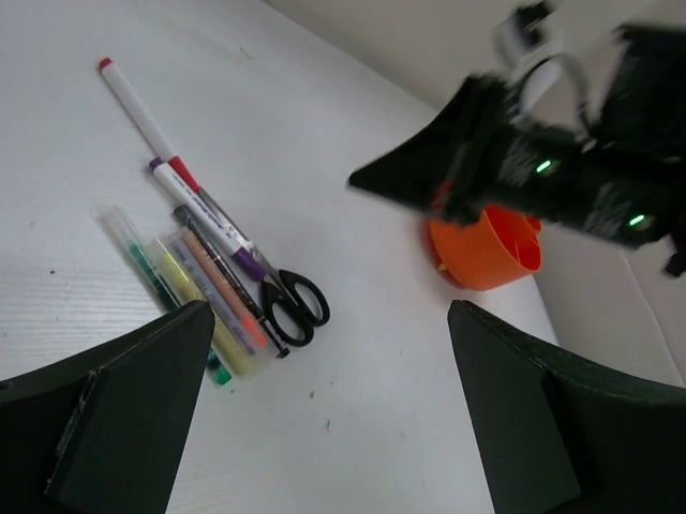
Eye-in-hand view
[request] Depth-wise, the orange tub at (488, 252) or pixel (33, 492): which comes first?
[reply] pixel (33, 492)
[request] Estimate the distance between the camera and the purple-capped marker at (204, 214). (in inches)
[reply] ~12.7 inches
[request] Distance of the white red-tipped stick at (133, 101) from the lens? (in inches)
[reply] ~12.8 inches
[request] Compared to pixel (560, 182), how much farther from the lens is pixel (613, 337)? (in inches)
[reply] ~19.0 inches
